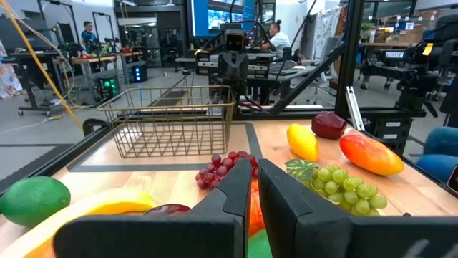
(1) What is the projected distance from the fingertips to the dark red fruit at pixel <215, 157> along the approach direction? Tell me briefly.
Solution: Around 0.280 metres to go.
(2) Give the horizontal offset in the image from the fingertips to the dark red fruit at pixel <215, 157>. Tell me briefly.
Solution: Probably 0.038 metres to the left.
